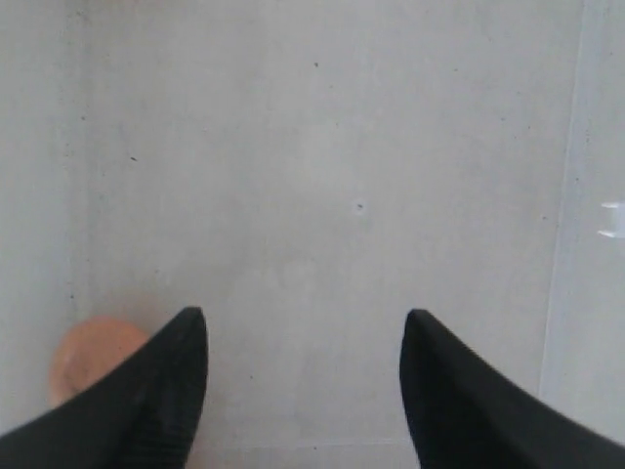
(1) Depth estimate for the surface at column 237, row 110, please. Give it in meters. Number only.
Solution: 0.205
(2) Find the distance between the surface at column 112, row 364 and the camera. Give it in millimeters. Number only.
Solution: 182
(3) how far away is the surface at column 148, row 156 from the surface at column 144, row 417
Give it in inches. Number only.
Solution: 5.8
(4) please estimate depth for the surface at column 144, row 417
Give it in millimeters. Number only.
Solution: 75
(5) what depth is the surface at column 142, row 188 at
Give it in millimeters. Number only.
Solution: 205
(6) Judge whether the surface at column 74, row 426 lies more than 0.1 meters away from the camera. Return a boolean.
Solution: False
